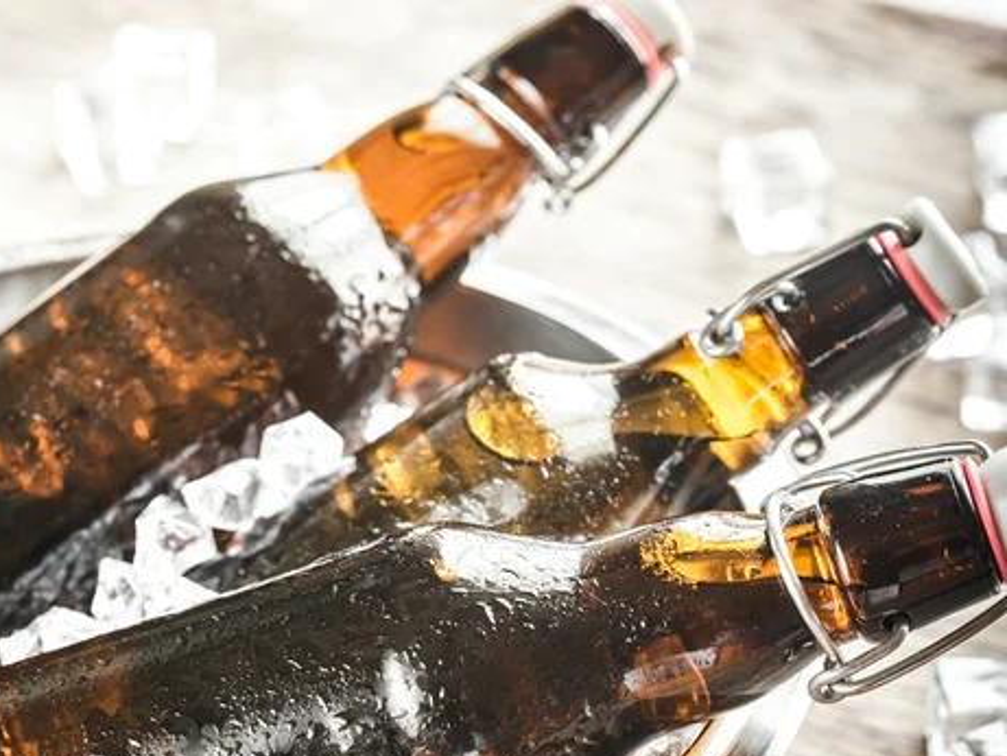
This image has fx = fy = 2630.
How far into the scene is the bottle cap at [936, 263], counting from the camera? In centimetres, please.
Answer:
59.1
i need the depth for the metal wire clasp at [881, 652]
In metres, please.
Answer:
0.531
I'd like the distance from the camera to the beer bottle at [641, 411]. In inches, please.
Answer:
24.5
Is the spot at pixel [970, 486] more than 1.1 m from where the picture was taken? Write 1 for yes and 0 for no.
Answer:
0
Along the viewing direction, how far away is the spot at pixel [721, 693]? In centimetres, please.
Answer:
55.2
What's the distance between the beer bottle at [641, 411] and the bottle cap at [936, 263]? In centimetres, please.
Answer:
7.7
